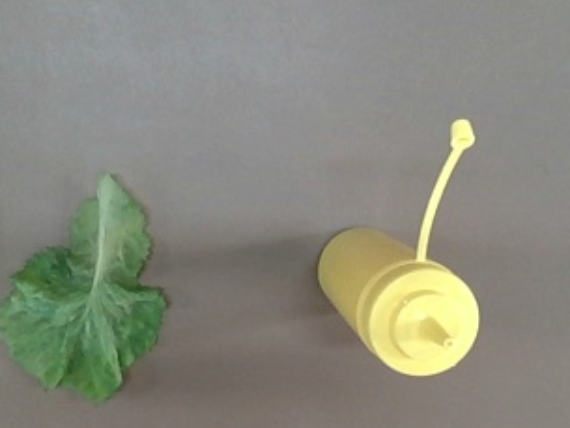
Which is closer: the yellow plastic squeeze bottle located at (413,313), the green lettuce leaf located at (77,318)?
Closer: the yellow plastic squeeze bottle
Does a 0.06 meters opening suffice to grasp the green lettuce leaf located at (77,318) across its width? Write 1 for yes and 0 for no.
0
